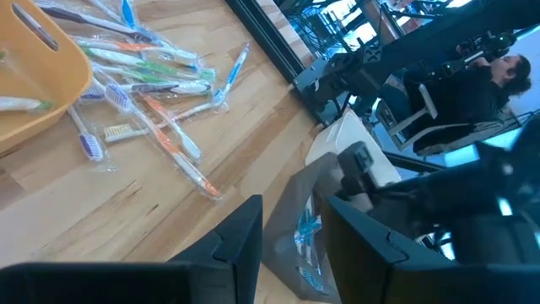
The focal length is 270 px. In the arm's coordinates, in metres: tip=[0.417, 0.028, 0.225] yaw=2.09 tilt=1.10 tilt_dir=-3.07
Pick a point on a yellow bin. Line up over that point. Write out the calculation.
Yellow bin: at (45, 72)
Where the gripper would land: (125, 278)
Gap right in the picture ≈ -0.128 m
Gap up in the picture ≈ 0.162 m
Picture right, in the arm's axes = (cos(yaw), sin(yaw)) = (cos(2.09), sin(2.09)) = (-0.496, 0.868)
Picture up, in the arm's axes = (-sin(yaw), cos(yaw)) = (-0.868, -0.496)
Move = gap right * picture right + gap up * picture up = -0.128 * (-0.496, 0.868) + 0.162 * (-0.868, -0.496) = (-0.077, -0.191) m
Target = tip + move = (0.417, 0.028) + (-0.077, -0.191) = (0.340, -0.163) m
Distance to move = sqrt((-0.077)^2 + (-0.191)^2) = 0.206 m
Lined up before the move (within 0.02 m)? 0.206 >= 0.02, so no
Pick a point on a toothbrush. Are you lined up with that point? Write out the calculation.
Toothbrush: at (191, 150)
Where the gripper would land: (125, 278)
Gap right in the picture ≈ 0.037 m
Gap up in the picture ≈ 0.160 m
Picture right, in the arm's axes = (cos(yaw), sin(yaw)) = (cos(2.09), sin(2.09)) = (-0.496, 0.868)
Picture up, in the arm's axes = (-sin(yaw), cos(yaw)) = (-0.868, -0.496)
Move = gap right * picture right + gap up * picture up = 0.037 * (-0.496, 0.868) + 0.160 * (-0.868, -0.496) = (-0.157, -0.047) m
Target = tip + move = (0.417, 0.028) + (-0.157, -0.047) = (0.260, -0.019) m
Distance to move = sqrt((-0.157)^2 + (-0.047)^2) = 0.164 m
Lined up (within 0.02 m)? 0.164 >= 0.02, so no
